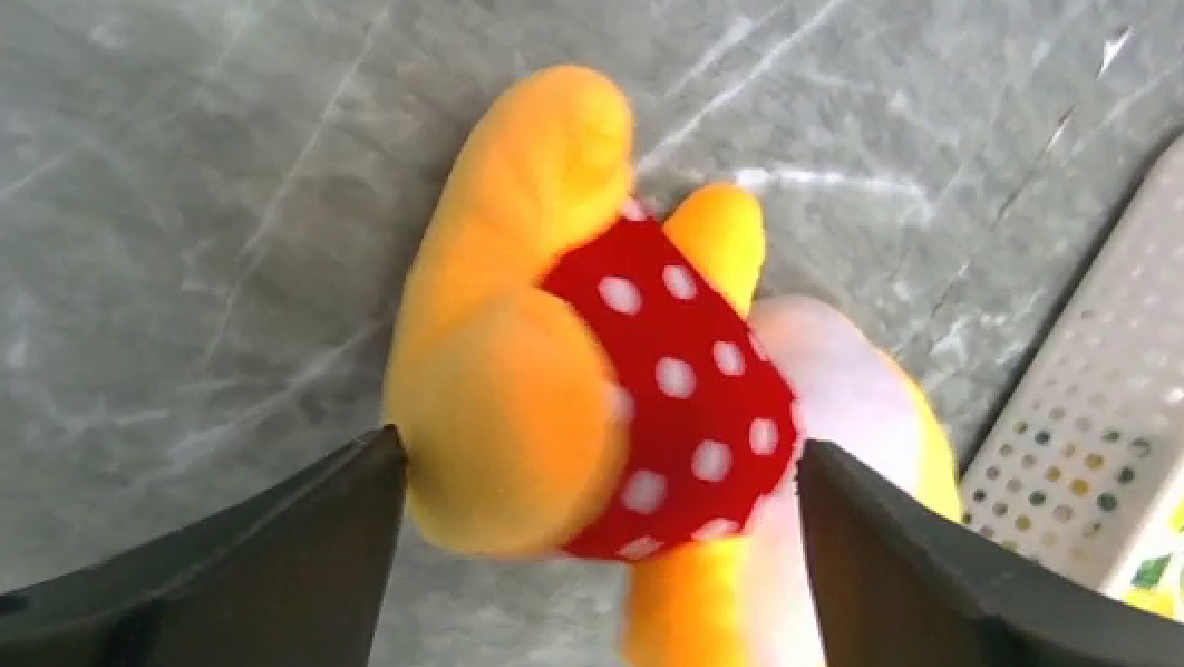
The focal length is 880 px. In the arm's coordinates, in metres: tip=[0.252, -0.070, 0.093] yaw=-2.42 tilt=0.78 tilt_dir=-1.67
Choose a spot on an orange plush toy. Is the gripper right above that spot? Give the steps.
Orange plush toy: pixel (589, 407)
Where the gripper would land: (586, 445)
Error right in the picture ≈ 0.002 m
Error up in the picture ≈ 0.006 m
Picture right, in the arm's axes = (cos(yaw), sin(yaw)) = (cos(-2.42), sin(-2.42)) = (-0.751, -0.661)
Picture up, in the arm's axes = (-sin(yaw), cos(yaw)) = (0.661, -0.751)
Move = error right · picture right + error up · picture up = 0.002 · (-0.751, -0.661) + 0.006 · (0.661, -0.751) = (0.002, -0.006) m
Target = tip + move = (0.252, -0.070) + (0.002, -0.006) = (0.254, -0.076) m
Distance to move = √(0.002² + (-0.006)²) = 0.006 m
Lined up (within 0.02 m)? 0.006 < 0.02, so yes
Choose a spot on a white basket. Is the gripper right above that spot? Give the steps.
White basket: pixel (1151, 380)
Where the gripper would land: (586, 445)
Error right in the picture ≈ 0.257 m
Error up in the picture ≈ -0.057 m, after correcting for the viewing angle (in raw pixels, the point is above the landing spot)
Picture right, in the arm's axes = (cos(yaw), sin(yaw)) = (cos(-2.42), sin(-2.42)) = (-0.751, -0.661)
Picture up, in the arm's axes = (-sin(yaw), cos(yaw)) = (0.661, -0.751)
Move = error right · picture right + error up · picture up = 0.257 · (-0.751, -0.661) + (-0.057) · (0.661, -0.751) = (-0.231, -0.127) m
Target = tip + move = (0.252, -0.070) + (-0.231, -0.127) = (0.021, -0.197) m
Distance to move = √((-0.231)² + (-0.127)²) = 0.264 m
Lined up (within 0.02 m)? 0.264 ≥ 0.02, so no
